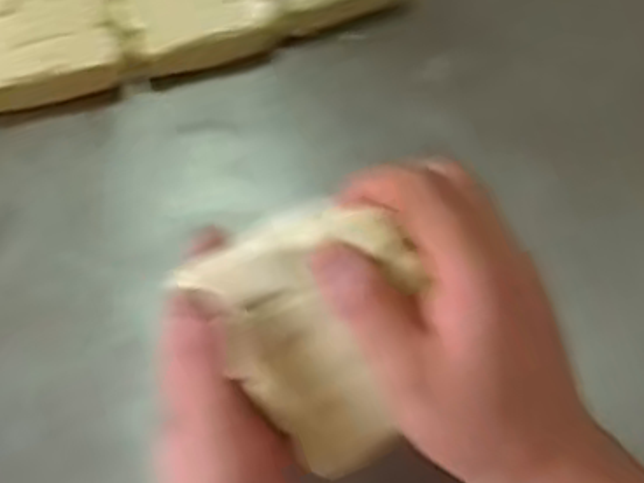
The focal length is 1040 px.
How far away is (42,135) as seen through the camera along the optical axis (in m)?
0.67

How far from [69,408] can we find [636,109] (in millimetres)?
394

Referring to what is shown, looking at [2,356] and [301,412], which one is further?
[2,356]

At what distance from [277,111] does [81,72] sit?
13.0 cm

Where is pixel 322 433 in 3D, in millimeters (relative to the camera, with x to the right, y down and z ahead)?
(0, 84, 474)

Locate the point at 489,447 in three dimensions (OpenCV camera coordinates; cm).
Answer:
(6.3, 7.8, 41.6)

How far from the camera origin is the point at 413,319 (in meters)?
0.43

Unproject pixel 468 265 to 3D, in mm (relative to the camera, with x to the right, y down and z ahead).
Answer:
(57, 9, 421)

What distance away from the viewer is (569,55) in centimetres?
71.0

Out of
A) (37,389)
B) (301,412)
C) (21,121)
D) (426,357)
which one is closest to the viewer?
(426,357)

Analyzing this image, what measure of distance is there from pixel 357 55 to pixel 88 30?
180mm

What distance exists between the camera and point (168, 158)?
660 mm

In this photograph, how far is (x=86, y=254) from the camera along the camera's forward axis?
63.2 centimetres

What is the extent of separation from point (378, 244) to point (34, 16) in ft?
1.13

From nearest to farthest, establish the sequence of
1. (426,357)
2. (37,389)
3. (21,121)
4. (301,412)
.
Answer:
(426,357) < (301,412) < (37,389) < (21,121)

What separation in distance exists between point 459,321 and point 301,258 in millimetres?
71

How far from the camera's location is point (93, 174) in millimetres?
657

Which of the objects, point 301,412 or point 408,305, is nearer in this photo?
point 408,305

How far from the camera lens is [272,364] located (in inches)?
18.55

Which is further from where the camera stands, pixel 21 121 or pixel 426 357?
pixel 21 121

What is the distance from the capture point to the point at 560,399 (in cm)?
42.7

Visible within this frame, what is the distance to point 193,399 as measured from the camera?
436 mm

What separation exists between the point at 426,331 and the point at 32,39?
368mm
